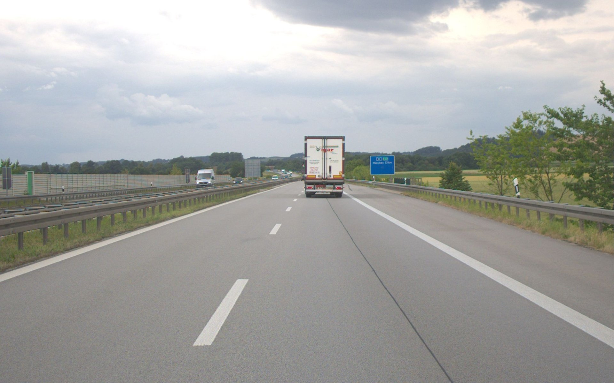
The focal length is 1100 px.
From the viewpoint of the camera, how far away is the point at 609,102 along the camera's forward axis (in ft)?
130

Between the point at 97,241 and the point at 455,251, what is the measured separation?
7965mm

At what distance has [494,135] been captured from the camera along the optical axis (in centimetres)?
7522

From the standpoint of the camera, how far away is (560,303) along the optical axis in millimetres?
12951

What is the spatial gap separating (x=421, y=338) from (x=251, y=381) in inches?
103

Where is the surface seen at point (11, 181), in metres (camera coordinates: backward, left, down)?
(-76.62, 20.51, -0.42)

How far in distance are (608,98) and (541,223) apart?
11.1m

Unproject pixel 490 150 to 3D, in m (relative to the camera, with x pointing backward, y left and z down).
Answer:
(-73.39, -12.40, -2.50)

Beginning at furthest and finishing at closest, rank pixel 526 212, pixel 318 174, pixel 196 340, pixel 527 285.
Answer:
pixel 318 174 > pixel 526 212 > pixel 527 285 > pixel 196 340

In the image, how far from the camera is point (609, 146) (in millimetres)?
39046

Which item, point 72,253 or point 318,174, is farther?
point 318,174

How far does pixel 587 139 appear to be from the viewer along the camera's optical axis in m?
37.7

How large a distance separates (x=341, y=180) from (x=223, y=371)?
61.7 meters

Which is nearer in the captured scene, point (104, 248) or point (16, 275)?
point (16, 275)

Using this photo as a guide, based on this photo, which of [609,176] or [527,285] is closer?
[527,285]

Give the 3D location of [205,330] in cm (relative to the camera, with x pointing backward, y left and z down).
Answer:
(-1050, 95, 136)

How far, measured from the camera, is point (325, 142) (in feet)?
229

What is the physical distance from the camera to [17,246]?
870 inches

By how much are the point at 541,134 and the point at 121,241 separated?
1409 inches

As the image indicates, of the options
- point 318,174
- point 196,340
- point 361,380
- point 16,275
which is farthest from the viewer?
point 318,174

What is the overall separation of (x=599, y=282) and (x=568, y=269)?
200 cm

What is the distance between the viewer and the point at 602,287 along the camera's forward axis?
14818 millimetres

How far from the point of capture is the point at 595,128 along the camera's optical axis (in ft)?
124
